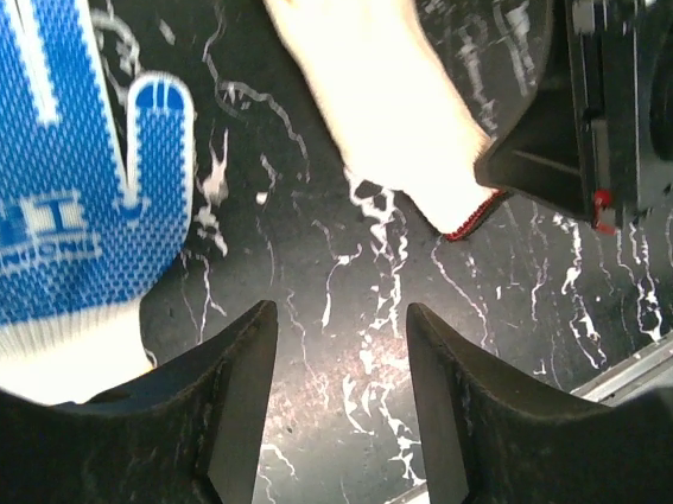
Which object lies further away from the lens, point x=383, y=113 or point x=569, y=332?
point x=569, y=332
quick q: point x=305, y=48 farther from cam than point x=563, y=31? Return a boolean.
true
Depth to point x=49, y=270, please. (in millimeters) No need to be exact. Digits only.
211
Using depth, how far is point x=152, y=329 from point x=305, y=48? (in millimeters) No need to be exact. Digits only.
162
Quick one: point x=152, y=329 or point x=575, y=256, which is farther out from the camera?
point x=575, y=256
